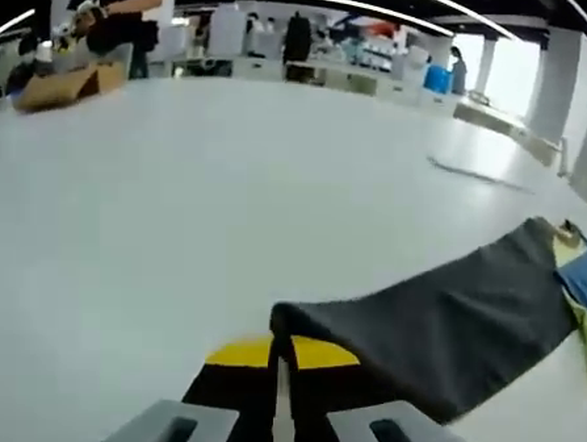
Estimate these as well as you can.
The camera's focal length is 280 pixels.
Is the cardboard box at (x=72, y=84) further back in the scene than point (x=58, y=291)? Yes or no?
Yes

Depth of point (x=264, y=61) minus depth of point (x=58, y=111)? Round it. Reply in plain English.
Close to 142 cm.

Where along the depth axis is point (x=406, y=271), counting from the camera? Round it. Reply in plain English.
Maybe 21 cm.

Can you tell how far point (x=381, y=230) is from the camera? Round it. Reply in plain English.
25 cm from the camera.

